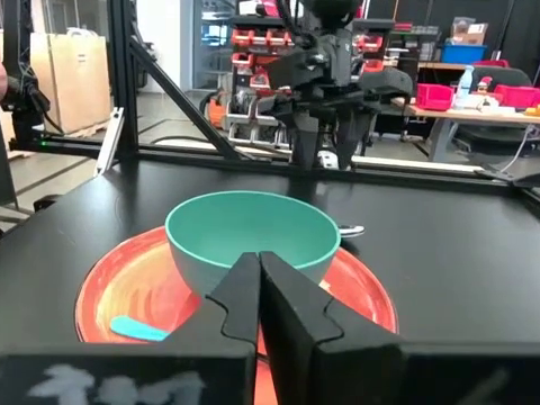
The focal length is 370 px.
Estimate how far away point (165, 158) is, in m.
0.723
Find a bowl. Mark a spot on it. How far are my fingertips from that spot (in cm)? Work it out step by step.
Where the fingertips would meet: pixel (257, 267), depth ~ 10.9 cm
Bowl: pixel (225, 224), depth ~ 37.6 cm
Forward = object depth - fingertip depth = 37.6 - 10.9 = 26.7 cm
Right of the fingertips ~ -0.7 cm
Down from the fingertips ~ 0.1 cm
Distance = sqrt(forward**2 + right**2 + down**2) = sqrt(26.7**2 + (-0.7)**2 + 0.1**2) = 26.7 cm
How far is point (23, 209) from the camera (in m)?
2.459
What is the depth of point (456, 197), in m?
0.584
